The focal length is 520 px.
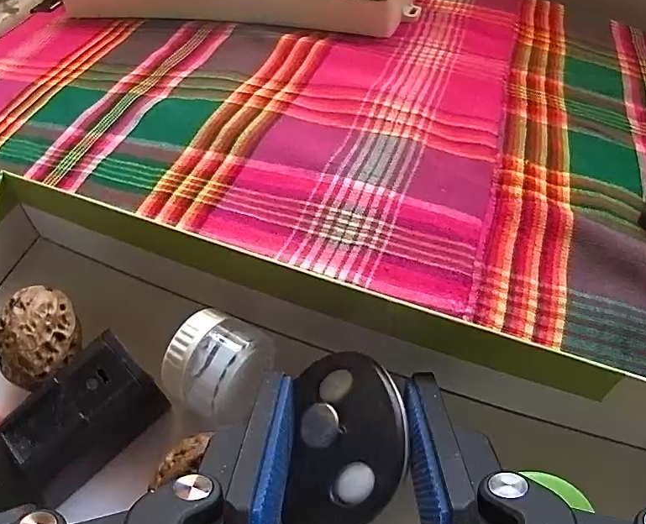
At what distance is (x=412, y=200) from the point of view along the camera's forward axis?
0.618 feet

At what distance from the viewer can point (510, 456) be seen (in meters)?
0.125

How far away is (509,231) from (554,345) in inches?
1.91

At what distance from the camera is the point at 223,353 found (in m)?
0.121

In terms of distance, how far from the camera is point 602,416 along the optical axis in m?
0.116

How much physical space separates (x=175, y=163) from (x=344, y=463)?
0.149 meters

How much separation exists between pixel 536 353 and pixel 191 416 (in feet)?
0.302

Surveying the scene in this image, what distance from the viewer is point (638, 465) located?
11.8 cm

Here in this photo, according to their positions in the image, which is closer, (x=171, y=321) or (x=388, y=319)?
(x=388, y=319)

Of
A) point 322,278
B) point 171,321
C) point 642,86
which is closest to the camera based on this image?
point 322,278

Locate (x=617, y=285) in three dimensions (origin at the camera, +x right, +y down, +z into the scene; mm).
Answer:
(103, 9, 161)

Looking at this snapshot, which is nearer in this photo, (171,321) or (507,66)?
(171,321)

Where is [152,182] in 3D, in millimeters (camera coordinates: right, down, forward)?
(-69, -32, 200)

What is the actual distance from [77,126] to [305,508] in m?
0.212

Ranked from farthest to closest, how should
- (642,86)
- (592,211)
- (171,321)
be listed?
(642,86)
(592,211)
(171,321)

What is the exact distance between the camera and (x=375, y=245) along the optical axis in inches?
6.90

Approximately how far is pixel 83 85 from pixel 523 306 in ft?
0.830

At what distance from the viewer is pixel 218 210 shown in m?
0.188

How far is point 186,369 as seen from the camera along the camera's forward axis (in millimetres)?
120

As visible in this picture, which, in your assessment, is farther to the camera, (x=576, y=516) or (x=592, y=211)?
(x=592, y=211)

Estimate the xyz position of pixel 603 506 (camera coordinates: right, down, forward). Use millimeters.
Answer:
(75, 67, 113)

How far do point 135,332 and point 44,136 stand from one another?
0.141 meters

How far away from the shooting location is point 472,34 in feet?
0.902
